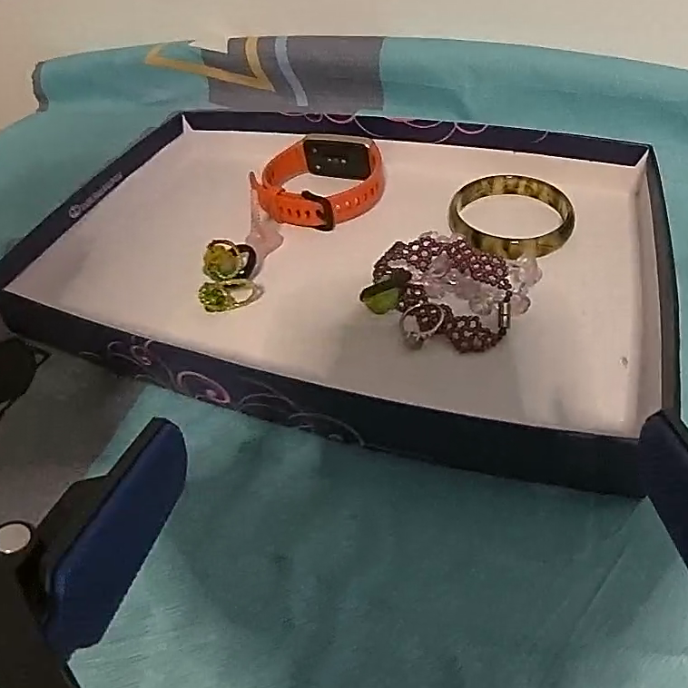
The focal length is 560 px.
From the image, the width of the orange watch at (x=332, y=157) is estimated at 6.9 centimetres.
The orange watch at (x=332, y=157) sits 30.8 centimetres from the camera.
